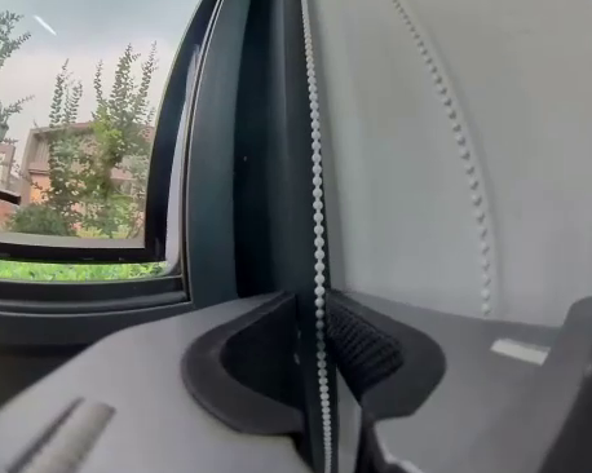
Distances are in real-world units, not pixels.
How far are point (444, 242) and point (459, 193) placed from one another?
29 mm

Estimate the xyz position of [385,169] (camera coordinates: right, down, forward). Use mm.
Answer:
(54, -39, 104)

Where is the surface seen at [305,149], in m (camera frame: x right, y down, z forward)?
(0.006, -0.054, 0.112)

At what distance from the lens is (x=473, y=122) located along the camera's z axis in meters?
0.073

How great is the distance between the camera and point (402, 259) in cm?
10.6

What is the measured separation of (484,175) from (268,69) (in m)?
0.161

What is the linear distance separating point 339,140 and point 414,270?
9.5cm

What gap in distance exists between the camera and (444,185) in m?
0.089

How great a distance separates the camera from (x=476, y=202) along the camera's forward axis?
0.080 metres

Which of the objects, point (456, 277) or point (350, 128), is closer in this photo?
point (456, 277)

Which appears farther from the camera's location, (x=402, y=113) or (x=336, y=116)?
(x=336, y=116)

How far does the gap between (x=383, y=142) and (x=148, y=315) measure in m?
0.186

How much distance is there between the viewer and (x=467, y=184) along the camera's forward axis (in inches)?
3.22

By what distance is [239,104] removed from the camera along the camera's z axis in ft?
0.398

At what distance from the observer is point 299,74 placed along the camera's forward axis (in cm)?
10.8

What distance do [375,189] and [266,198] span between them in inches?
2.67

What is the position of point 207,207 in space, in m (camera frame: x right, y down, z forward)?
(-0.056, -0.017, 0.118)

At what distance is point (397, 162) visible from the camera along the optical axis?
0.327ft

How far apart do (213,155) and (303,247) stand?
0.272ft

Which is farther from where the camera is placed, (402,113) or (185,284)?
(185,284)

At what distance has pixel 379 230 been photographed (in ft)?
0.366
